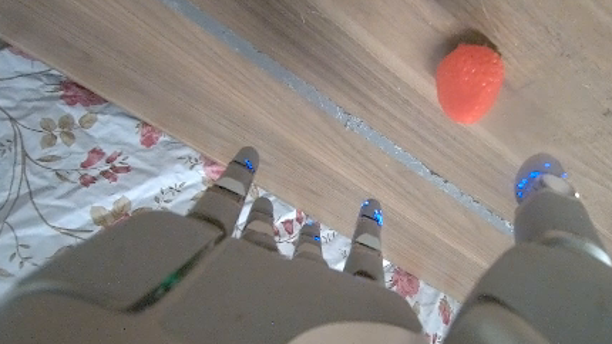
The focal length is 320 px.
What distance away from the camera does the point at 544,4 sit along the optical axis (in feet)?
0.517

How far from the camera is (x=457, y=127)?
24.7cm

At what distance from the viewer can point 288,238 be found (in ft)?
1.686

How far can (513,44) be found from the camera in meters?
0.180

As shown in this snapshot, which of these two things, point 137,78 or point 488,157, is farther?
point 137,78

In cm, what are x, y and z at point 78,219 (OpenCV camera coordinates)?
(-27.9, 5.7, 44.0)

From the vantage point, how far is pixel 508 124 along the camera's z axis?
0.731 feet

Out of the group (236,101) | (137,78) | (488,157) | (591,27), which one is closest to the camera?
(591,27)

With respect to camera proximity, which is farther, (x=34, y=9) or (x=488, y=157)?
(x=34, y=9)

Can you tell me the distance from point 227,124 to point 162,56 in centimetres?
9.0

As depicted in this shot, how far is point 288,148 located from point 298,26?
163mm

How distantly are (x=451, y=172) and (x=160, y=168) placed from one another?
1.298 ft

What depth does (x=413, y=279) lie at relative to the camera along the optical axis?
0.568 meters

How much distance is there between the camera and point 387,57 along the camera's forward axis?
0.744ft

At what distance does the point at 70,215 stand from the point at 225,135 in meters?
0.211

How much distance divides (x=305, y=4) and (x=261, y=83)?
0.325ft

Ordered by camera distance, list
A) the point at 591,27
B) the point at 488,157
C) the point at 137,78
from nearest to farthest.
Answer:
the point at 591,27, the point at 488,157, the point at 137,78

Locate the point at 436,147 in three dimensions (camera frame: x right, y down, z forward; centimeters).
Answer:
(11.9, -2.1, 27.6)

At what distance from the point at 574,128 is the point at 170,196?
47.1 cm

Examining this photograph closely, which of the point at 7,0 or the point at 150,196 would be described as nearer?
the point at 7,0

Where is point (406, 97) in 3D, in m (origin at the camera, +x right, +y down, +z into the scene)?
(0.081, -0.055, 0.247)

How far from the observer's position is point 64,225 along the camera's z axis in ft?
1.421

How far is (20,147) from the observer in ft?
1.475
